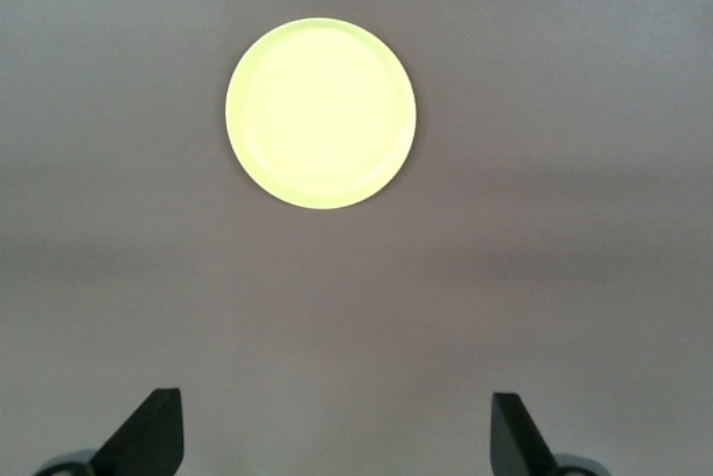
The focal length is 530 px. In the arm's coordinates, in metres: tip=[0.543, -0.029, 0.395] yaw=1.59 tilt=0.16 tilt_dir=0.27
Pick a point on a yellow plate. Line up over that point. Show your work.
Yellow plate: at (321, 104)
Where the gripper would land: (346, 169)
Error right in the image ≈ -0.024 m
Error up in the image ≈ 0.066 m
Image right, in the arm's axes = (cos(yaw), sin(yaw)) = (cos(1.59), sin(1.59)) = (-0.019, 1.000)
Image up, in the arm's axes = (-sin(yaw), cos(yaw)) = (-1.000, -0.019)
Move = error right · image right + error up · image up = -0.024 · (-0.019, 1.000) + 0.066 · (-1.000, -0.019) = (-0.066, -0.025) m
Target = tip + move = (0.543, -0.029) + (-0.066, -0.025) = (0.477, -0.054) m
Length of the move = √((-0.066)² + (-0.025)²) = 0.071 m
Lined up before the move (within 0.02 m)? 0.071 ≥ 0.02, so no
